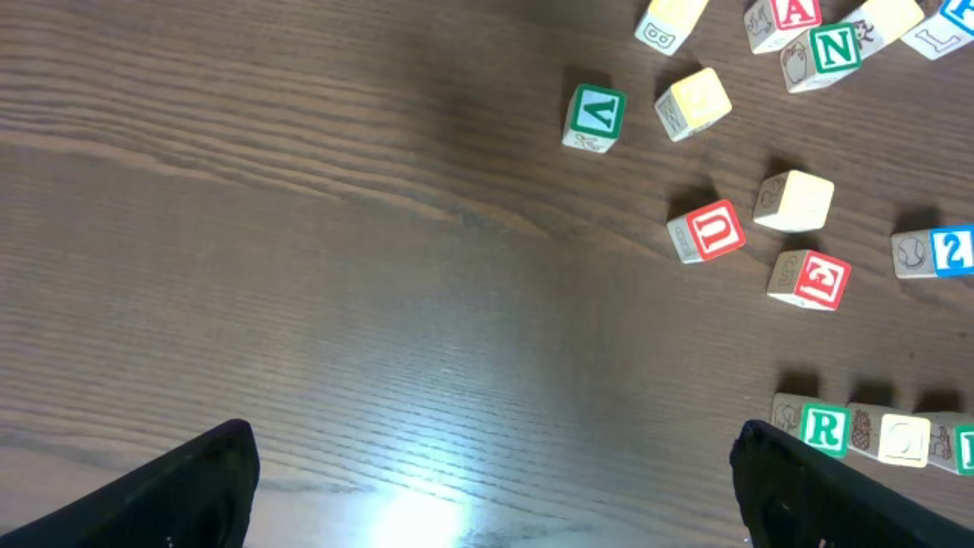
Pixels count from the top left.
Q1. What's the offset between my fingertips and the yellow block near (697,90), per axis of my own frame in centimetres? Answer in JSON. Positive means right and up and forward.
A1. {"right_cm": 12.6, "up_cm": 4.1, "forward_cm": 24.8}

